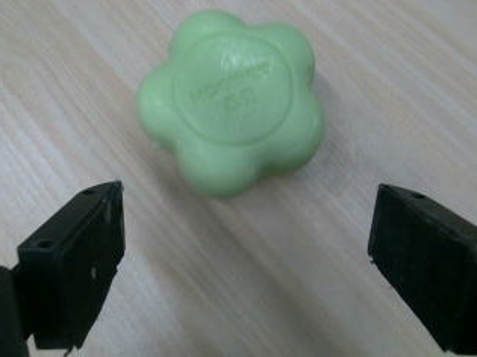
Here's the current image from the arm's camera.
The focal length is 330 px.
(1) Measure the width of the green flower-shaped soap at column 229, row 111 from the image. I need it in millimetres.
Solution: ~60 millimetres
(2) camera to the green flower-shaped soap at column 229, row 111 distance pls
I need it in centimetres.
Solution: ~10 centimetres
